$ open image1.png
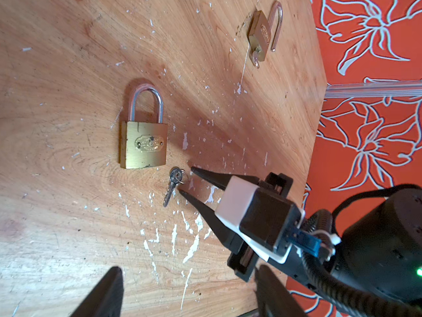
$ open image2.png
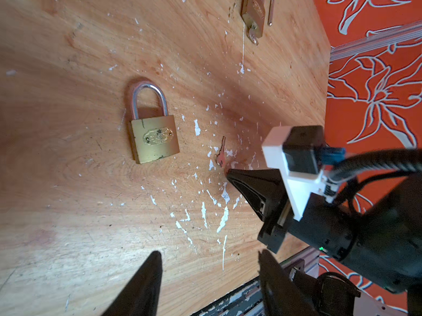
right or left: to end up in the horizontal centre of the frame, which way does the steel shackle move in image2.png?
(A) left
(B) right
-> B
